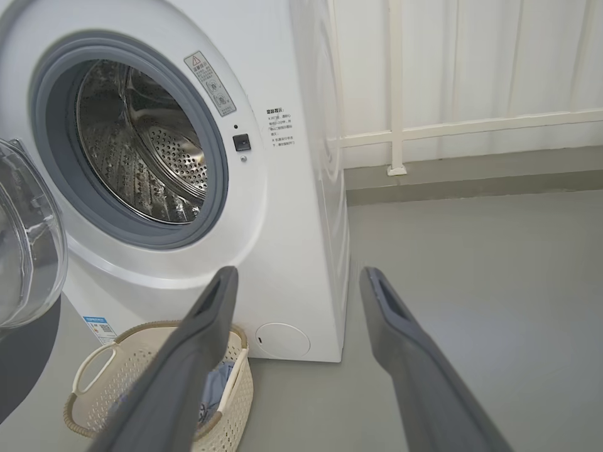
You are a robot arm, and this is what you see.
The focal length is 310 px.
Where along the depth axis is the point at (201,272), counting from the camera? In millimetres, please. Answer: 547 millimetres, roughly.
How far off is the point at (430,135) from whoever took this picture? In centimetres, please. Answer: That's 113.2 centimetres.
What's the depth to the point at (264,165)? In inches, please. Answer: Its depth is about 16.7 inches.
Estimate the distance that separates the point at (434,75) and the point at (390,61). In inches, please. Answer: Around 6.6 inches.
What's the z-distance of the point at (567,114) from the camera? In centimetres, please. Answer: Roughly 103.7 centimetres from the viewpoint.
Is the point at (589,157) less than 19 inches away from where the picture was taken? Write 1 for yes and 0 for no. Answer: 0
